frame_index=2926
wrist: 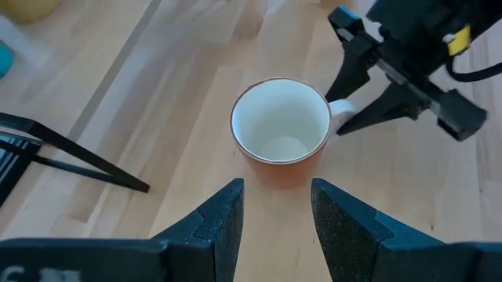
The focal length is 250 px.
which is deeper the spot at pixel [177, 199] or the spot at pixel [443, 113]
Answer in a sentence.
The spot at pixel [177, 199] is the more distant one.

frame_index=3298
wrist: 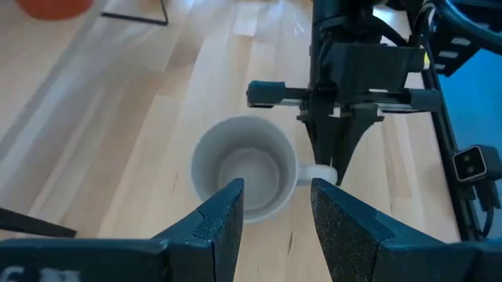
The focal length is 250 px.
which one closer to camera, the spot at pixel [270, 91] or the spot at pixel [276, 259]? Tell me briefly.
Closer: the spot at pixel [270, 91]

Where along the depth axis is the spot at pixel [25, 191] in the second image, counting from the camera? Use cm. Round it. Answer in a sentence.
The depth is 33 cm.

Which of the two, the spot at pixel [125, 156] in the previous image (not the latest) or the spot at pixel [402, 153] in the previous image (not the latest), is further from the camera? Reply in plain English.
the spot at pixel [125, 156] in the previous image (not the latest)

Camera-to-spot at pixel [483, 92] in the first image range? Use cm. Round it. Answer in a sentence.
The spot at pixel [483, 92] in the first image sits about 36 cm away.

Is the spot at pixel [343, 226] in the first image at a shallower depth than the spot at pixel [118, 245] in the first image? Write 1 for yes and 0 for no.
0

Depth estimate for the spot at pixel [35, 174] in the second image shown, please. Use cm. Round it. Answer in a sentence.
The camera is 35 cm from the spot at pixel [35, 174] in the second image shown.

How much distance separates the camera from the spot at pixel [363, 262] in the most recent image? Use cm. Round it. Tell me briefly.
Looks like 6 cm.

